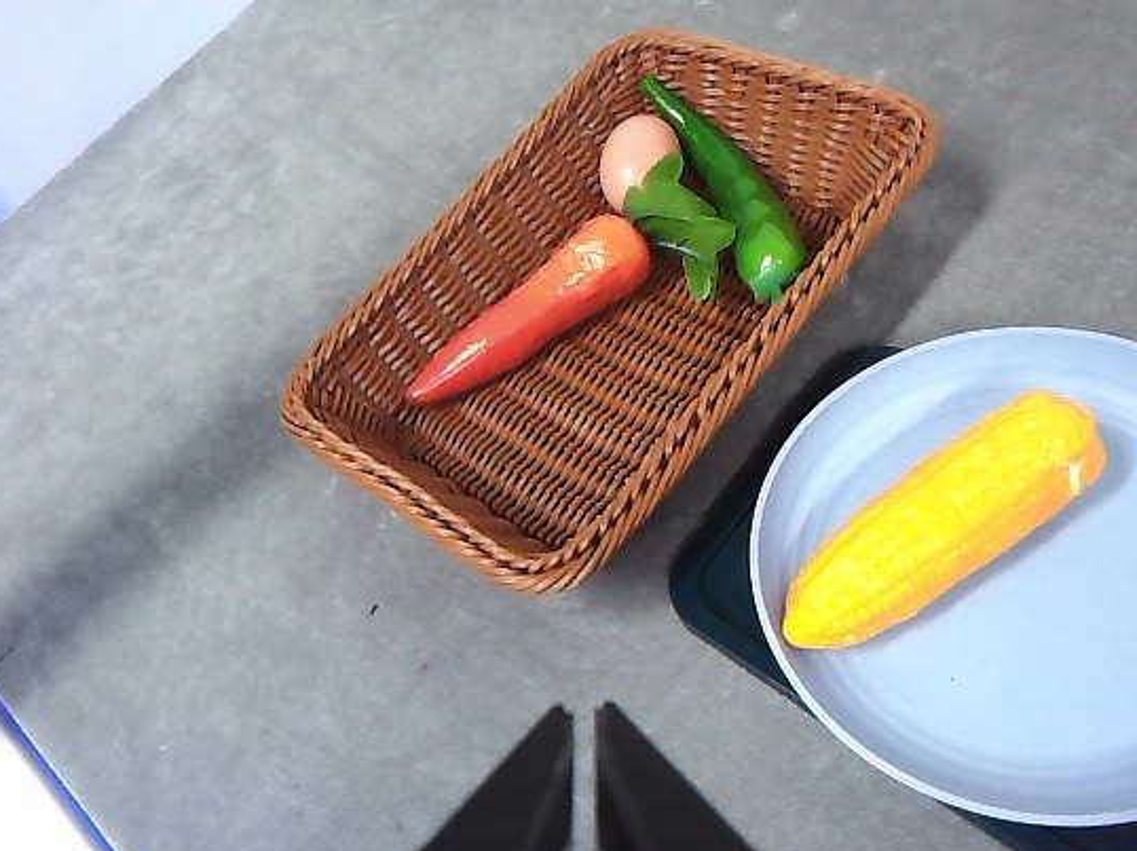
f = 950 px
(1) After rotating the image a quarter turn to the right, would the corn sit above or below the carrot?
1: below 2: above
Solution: 1
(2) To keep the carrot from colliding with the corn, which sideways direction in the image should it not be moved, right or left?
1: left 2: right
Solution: 2
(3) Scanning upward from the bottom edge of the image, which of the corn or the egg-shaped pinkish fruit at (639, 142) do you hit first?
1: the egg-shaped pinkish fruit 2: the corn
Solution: 2
